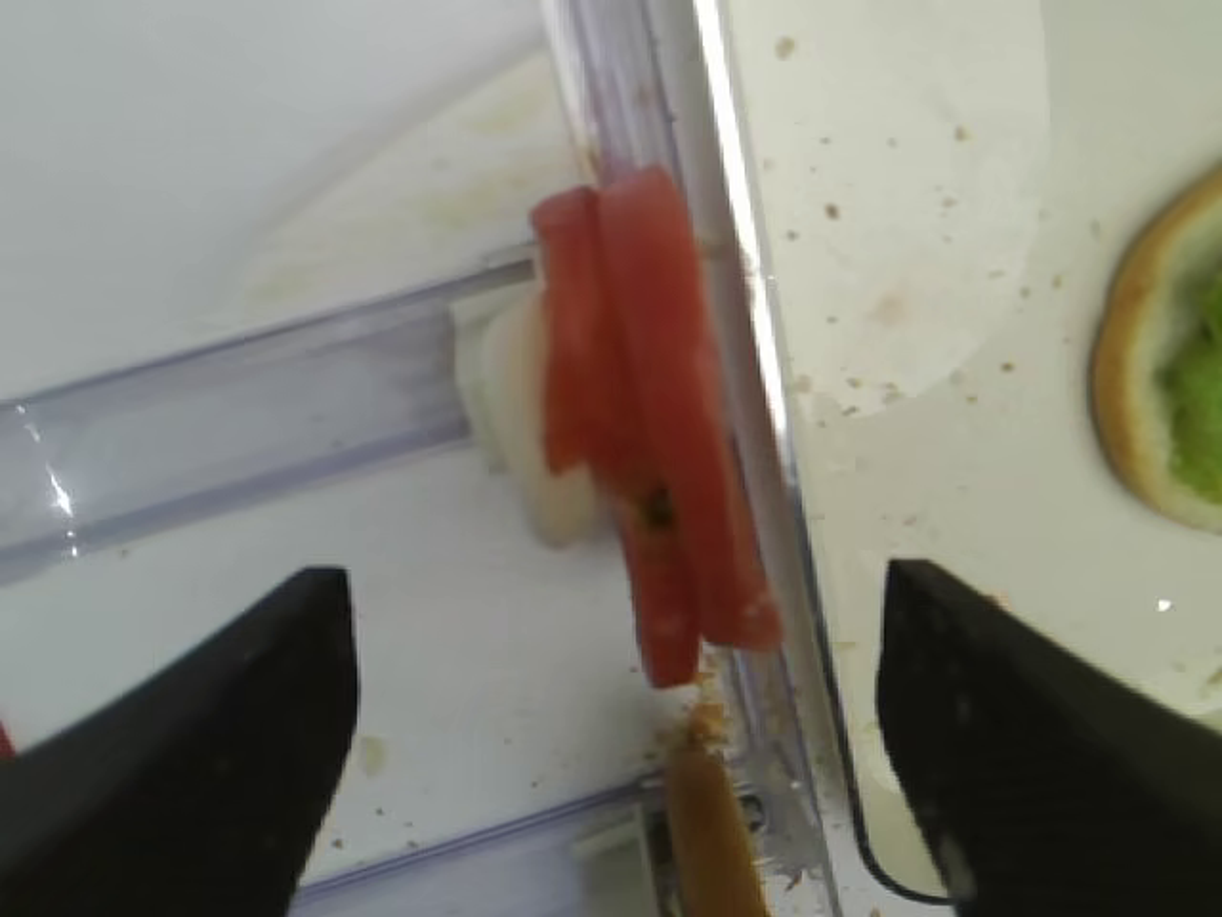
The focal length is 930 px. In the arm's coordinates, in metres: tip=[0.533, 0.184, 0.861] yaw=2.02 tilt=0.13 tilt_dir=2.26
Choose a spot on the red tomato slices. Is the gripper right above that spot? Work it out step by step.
Red tomato slices: at (650, 497)
Where the gripper would land: (593, 526)
Error right in the picture ≈ 0.010 m
Error up in the picture ≈ 0.004 m
Picture right, in the arm's axes = (cos(yaw), sin(yaw)) = (cos(2.02), sin(2.02)) = (-0.434, 0.901)
Picture up, in the arm's axes = (-sin(yaw), cos(yaw)) = (-0.901, -0.434)
Move = error right * picture right + error up * picture up = 0.010 * (-0.434, 0.901) + 0.004 * (-0.901, -0.434) = (-0.008, 0.007) m
Goal = tip + move = (0.533, 0.184) + (-0.008, 0.007) = (0.525, 0.191) m
Distance to move = sqrt((-0.008)^2 + 0.007^2) = 0.011 m
Lined up (within 0.02 m)? 0.011 < 0.02, so yes
